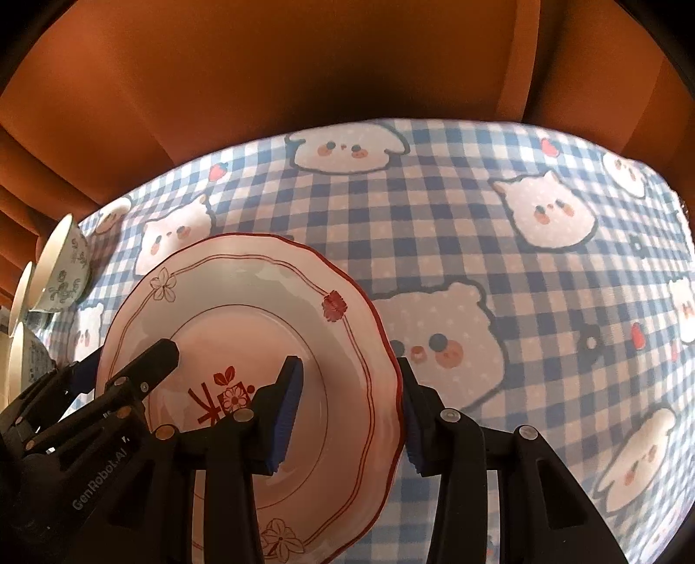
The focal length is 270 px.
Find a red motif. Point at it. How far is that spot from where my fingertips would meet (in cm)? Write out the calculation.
Where the fingertips would meet: pixel (347, 371), depth ≈ 12.9 cm
Red motif: pixel (334, 304), depth ≈ 11.5 cm
Ahead = object depth - fingertip depth = 11.5 - 12.9 = -1.4 cm
Right of the fingertips ≈ -0.6 cm
Down from the fingertips ≈ -3.4 cm
Straight-line distance = √(ahead² + right² + down²) = √((-1.4)² + (-0.6)² + (-3.4)²) = 3.7 cm
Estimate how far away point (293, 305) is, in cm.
12.8
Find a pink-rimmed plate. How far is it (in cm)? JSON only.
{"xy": [239, 302], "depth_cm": 14.3}
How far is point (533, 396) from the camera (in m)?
0.117
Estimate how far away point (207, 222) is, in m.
0.204
